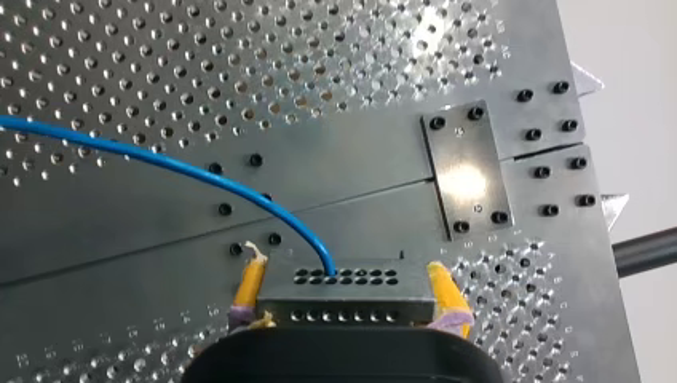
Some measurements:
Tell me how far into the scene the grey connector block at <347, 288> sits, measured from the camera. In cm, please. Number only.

11.3

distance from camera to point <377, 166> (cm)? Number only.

36.5

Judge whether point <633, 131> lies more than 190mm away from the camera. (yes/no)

Yes.

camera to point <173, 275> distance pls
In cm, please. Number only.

35.5

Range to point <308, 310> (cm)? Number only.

11.1

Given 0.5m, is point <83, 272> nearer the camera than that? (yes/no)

Yes.

